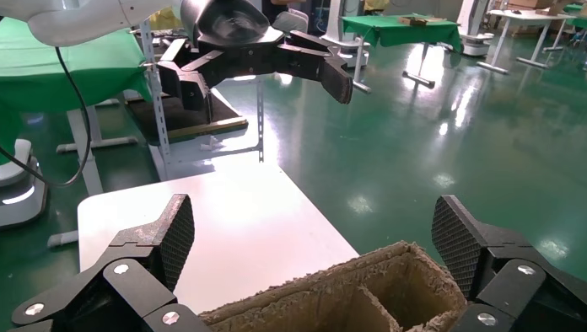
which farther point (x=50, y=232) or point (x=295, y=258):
point (x=50, y=232)
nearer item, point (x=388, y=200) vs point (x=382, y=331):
point (x=382, y=331)
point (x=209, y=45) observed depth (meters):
0.31
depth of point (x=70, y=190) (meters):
2.07
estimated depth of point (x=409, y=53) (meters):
5.47
